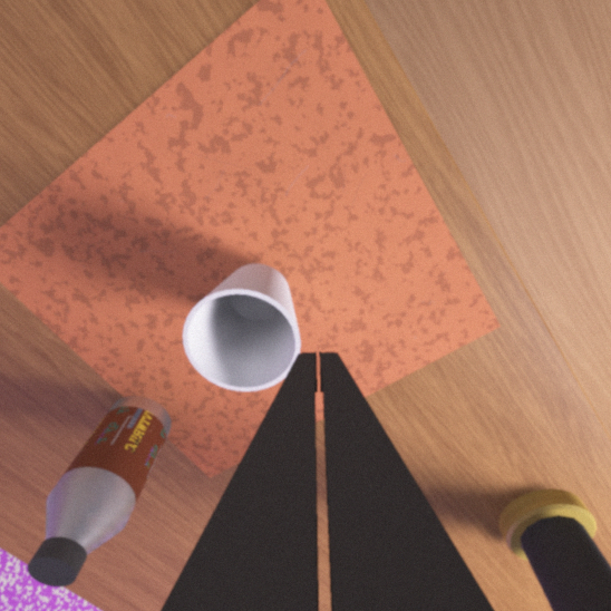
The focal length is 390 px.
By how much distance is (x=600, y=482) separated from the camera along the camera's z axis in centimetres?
39.6

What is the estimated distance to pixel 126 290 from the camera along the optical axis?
315mm

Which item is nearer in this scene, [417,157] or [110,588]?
[417,157]

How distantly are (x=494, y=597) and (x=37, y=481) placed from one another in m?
0.547

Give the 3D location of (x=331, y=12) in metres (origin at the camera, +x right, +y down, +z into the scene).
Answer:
(0.016, -0.178, 0.235)

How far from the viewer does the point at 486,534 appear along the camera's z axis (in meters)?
0.432

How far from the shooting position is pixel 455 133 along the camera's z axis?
812 mm

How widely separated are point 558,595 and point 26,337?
0.514m

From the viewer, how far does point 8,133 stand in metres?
0.267

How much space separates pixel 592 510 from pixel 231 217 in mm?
475

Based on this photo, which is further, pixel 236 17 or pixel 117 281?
pixel 117 281

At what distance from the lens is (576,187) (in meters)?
0.854

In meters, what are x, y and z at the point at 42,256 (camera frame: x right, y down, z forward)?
(-0.205, -0.038, 0.304)

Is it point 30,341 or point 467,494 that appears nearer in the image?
point 30,341

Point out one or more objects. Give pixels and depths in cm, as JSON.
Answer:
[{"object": "cup", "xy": [244, 330], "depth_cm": 30.5}, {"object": "bottle", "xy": [99, 488], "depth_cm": 27.2}]

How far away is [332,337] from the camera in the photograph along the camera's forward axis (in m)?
0.330

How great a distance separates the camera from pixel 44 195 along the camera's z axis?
0.932ft

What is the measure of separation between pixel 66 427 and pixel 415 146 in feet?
1.304
